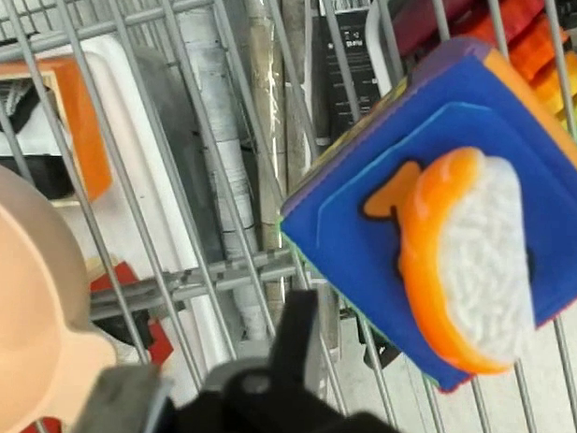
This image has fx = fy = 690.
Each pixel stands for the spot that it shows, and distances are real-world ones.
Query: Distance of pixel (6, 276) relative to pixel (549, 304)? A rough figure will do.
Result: 22 cm or so.
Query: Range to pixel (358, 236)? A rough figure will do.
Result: Roughly 20 cm from the viewpoint.
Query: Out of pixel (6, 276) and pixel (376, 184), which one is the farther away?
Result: Pixel (6, 276) is further away.
